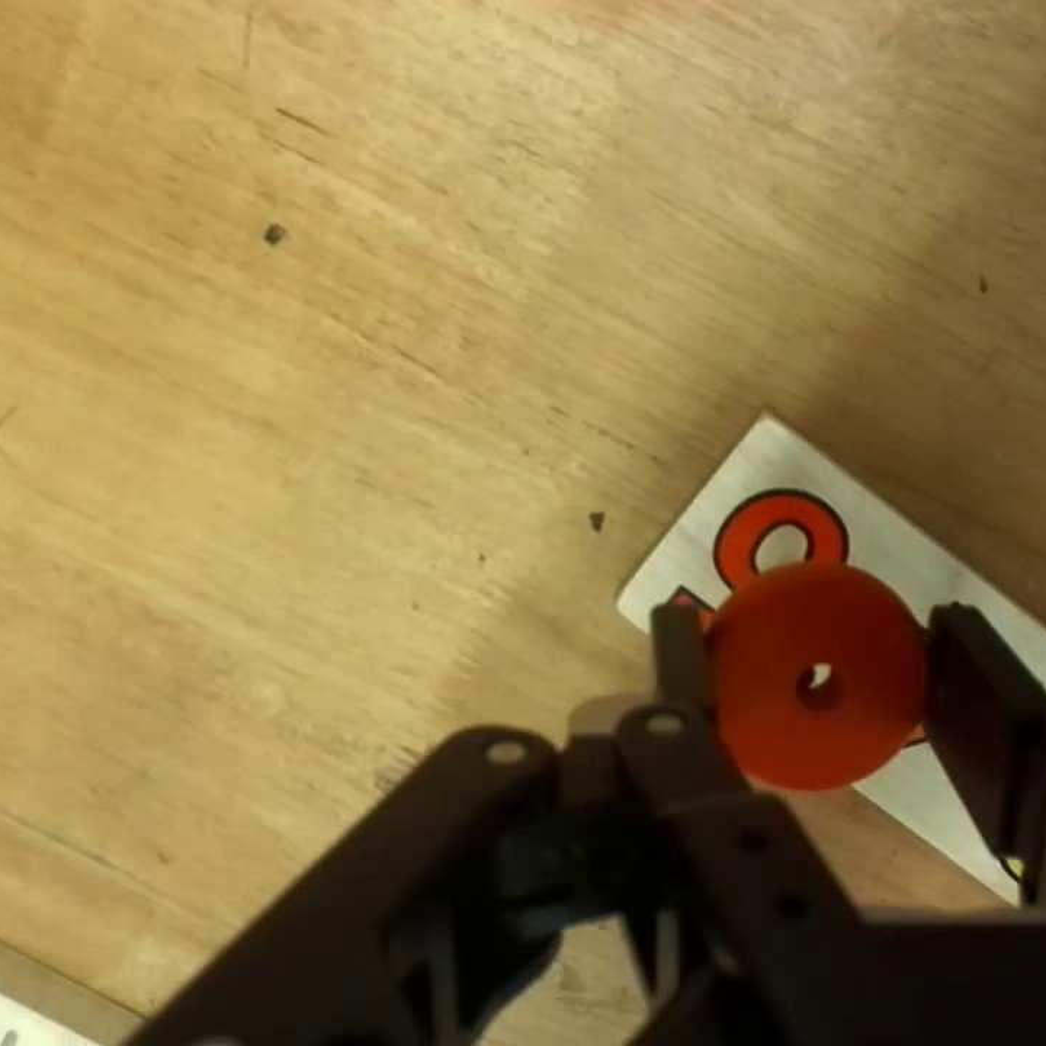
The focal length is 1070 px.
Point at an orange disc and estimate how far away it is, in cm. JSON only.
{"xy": [812, 637], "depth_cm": 16.3}
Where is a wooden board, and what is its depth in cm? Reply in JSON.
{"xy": [128, 452], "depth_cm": 24.3}
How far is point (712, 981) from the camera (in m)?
0.087
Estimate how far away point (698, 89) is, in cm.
21.4
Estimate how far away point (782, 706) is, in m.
0.164
